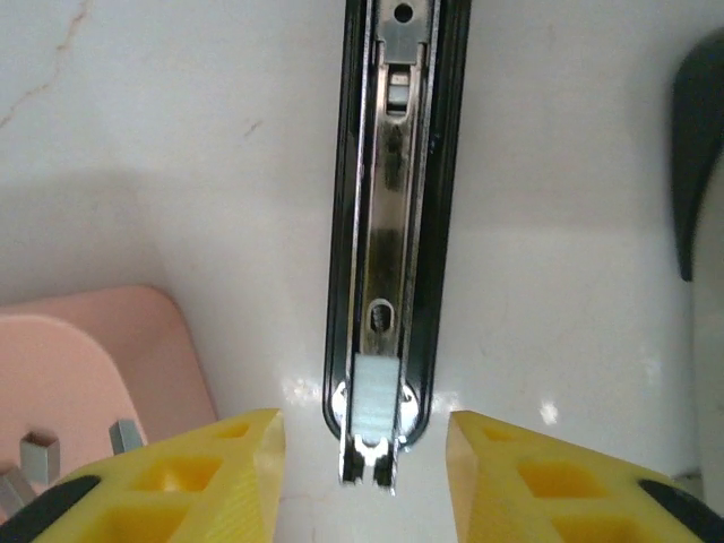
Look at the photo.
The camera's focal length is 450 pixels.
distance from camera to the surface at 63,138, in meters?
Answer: 0.142 meters.
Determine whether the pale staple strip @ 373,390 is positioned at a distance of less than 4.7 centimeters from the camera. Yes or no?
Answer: No.
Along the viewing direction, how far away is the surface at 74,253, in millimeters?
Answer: 153 millimeters.
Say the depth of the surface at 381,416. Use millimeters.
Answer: 119 millimeters.
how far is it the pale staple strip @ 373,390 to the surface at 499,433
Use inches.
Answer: 1.8 inches.
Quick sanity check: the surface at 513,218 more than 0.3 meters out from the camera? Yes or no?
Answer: No.
